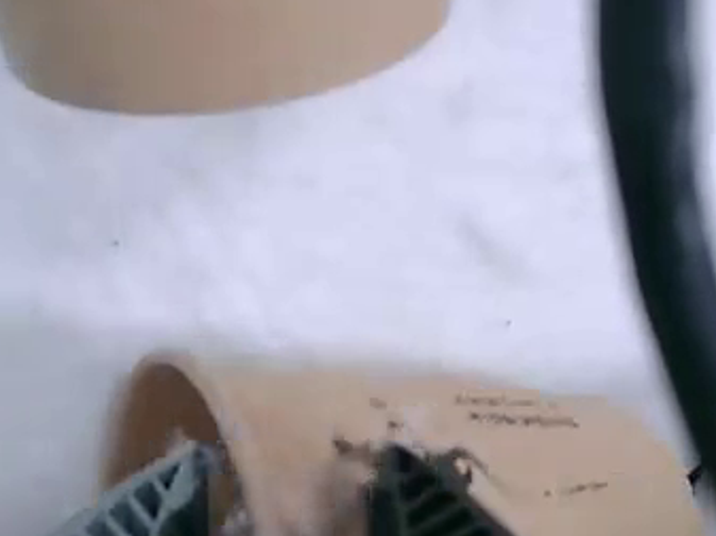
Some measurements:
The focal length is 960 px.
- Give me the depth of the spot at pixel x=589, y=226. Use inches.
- Approximately 7.4 inches.
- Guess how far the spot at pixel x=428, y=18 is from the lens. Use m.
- Roughly 0.108 metres.
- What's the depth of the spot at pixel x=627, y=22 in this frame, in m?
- Estimated at 0.172 metres.
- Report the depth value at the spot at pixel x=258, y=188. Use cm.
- About 16.0 centimetres.
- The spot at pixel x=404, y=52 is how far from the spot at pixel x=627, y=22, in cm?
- Somewhere around 7.9 centimetres.
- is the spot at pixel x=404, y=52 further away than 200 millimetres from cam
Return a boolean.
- false
